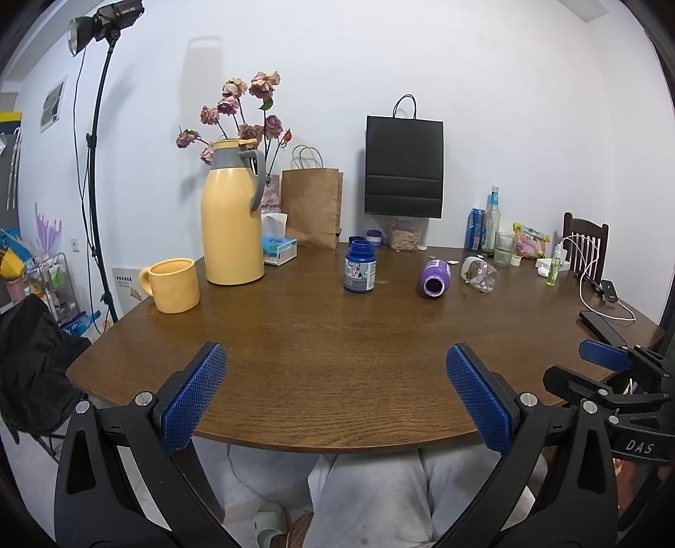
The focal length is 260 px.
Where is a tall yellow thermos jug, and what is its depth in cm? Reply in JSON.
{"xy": [232, 217], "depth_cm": 48.2}
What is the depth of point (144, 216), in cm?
91.5
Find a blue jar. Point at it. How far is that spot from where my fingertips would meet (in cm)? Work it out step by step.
Where the fingertips would meet: pixel (335, 336), depth ≈ 13.1 cm
Blue jar: pixel (360, 267), depth ≈ 50.1 cm
Ahead = object depth − fingertip depth = 50.1 − 13.1 = 37.0 cm
Right of the fingertips ≈ 4.8 cm
Down from the fingertips ≈ -3.8 cm
Total distance = √(ahead² + right² + down²) = √(37.0² + 4.8² + (-3.8)²) = 37.5 cm
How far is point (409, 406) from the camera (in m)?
0.245
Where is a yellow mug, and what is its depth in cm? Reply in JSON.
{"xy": [173, 286], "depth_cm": 38.3}
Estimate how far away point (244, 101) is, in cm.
77.4
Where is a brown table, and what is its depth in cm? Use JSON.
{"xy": [338, 337], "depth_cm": 37.0}
